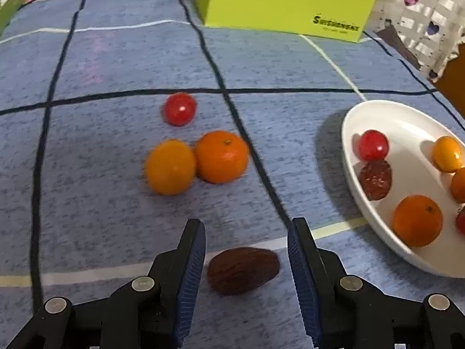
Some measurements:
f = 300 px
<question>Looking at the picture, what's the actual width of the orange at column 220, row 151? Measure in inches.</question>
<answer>Around 1.4 in, I'd say.</answer>
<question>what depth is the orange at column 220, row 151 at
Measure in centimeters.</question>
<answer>It's 18.8 cm away.</answer>
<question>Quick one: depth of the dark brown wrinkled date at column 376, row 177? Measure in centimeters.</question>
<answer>The camera is 20.6 cm from the dark brown wrinkled date at column 376, row 177.</answer>
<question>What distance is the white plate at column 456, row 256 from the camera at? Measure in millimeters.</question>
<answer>It's about 192 mm away.</answer>
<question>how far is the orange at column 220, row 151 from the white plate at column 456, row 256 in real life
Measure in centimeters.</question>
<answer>Straight line: 21.2 cm.</answer>
